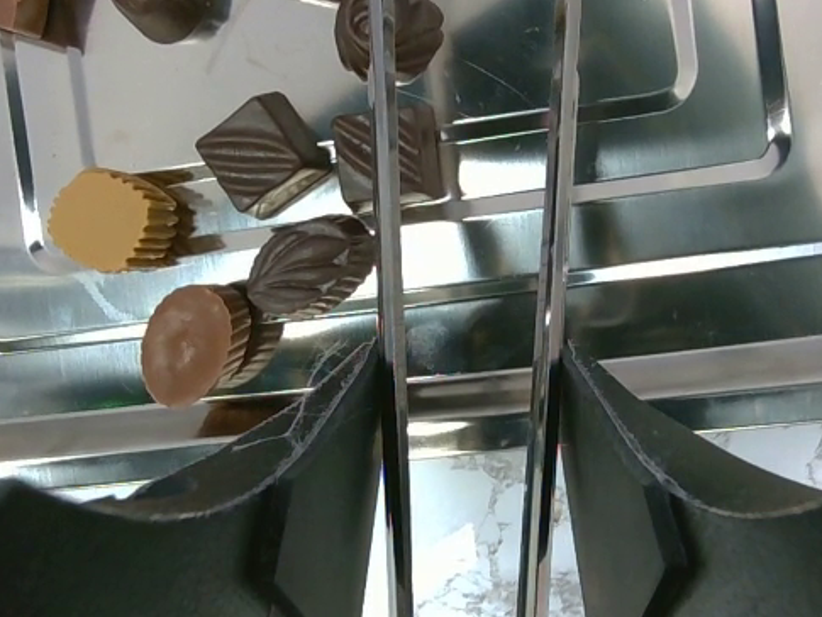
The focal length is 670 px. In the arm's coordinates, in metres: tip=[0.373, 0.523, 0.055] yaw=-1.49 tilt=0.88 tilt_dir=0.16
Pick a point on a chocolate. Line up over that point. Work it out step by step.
Chocolate: pixel (280, 150)
Going straight down, the gripper lands at: (482, 345)
Offset right in the picture ≈ -0.052 m
Offset up in the picture ≈ 0.052 m
Picture right, in the arm's axes = (cos(yaw), sin(yaw)) = (cos(-1.49), sin(-1.49)) = (0.081, -0.997)
Picture up, in the arm's axes = (-sin(yaw), cos(yaw)) = (0.997, 0.081)
Move = offset right * picture right + offset up * picture up = -0.052 * (0.081, -0.997) + 0.052 * (0.997, 0.081) = (0.048, 0.056) m
Target = tip + move = (0.373, 0.523) + (0.048, 0.056) = (0.421, 0.579) m
Distance to move = sqrt(0.048^2 + 0.056^2) = 0.074 m
Lined up to begin with (within 0.02 m)? 0.074 >= 0.02, so no
